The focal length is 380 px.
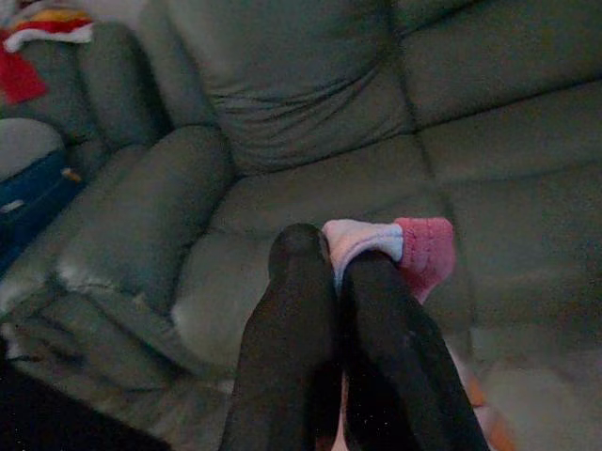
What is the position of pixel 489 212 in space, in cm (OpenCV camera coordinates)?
(30.4, -1.8, 61.4)

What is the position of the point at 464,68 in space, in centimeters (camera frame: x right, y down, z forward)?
(37.6, -36.1, 87.9)

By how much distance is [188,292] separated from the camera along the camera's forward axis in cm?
75.7

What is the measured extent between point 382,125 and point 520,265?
501mm

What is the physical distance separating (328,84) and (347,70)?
0.183ft

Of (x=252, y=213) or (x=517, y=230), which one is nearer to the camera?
(x=517, y=230)

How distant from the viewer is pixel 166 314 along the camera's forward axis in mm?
749

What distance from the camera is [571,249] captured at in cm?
54.0

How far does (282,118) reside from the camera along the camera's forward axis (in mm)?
929

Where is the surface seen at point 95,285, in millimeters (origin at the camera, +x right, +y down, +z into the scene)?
(-389, 116, 717)

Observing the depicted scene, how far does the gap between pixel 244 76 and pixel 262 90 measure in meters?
0.055

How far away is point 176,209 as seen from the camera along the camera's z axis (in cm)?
82.9

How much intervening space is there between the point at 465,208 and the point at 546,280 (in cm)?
16.3

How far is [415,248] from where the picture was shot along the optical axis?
8.2 centimetres

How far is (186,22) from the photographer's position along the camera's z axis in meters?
0.911

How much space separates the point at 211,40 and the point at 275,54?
0.519 feet

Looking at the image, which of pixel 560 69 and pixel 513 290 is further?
pixel 560 69

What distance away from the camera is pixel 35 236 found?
3.044ft

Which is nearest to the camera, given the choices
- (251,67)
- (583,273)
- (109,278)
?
(583,273)

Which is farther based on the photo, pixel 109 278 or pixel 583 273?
pixel 109 278

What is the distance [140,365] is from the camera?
94.0cm

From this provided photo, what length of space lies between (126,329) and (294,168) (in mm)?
538

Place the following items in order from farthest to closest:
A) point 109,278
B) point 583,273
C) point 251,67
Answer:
point 251,67, point 109,278, point 583,273
